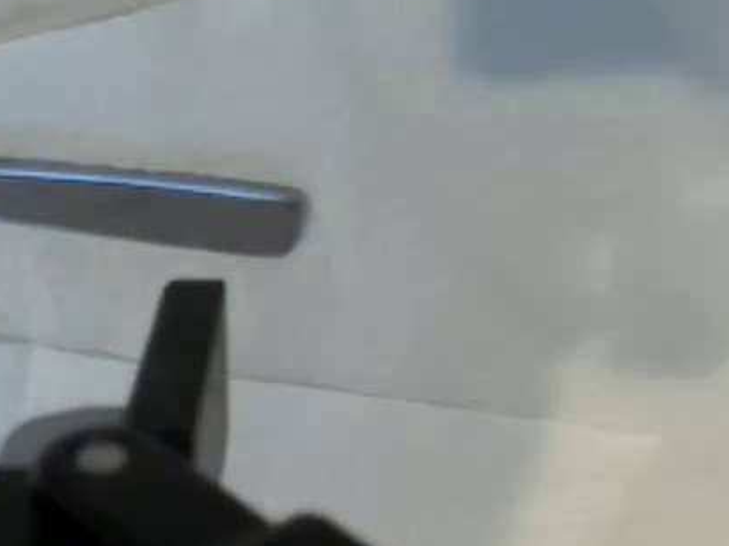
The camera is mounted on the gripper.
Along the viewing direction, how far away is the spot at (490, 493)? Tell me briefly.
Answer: The spot at (490, 493) sits 32.0 cm from the camera.
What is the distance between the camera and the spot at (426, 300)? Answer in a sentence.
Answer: The range from the camera to the spot at (426, 300) is 28.9 cm.
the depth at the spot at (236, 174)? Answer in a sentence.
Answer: By my estimate, the spot at (236, 174) is 26.4 cm from the camera.
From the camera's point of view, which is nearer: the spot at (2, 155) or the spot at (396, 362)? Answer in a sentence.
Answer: Comparing the spot at (2, 155) and the spot at (396, 362), the smaller distance from the camera belongs to the spot at (2, 155).
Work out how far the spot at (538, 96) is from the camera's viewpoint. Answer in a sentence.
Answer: The spot at (538, 96) has a depth from the camera of 26.8 cm.
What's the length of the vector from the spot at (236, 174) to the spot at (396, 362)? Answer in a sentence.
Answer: The spot at (236, 174) and the spot at (396, 362) sit about 6.1 cm from each other.
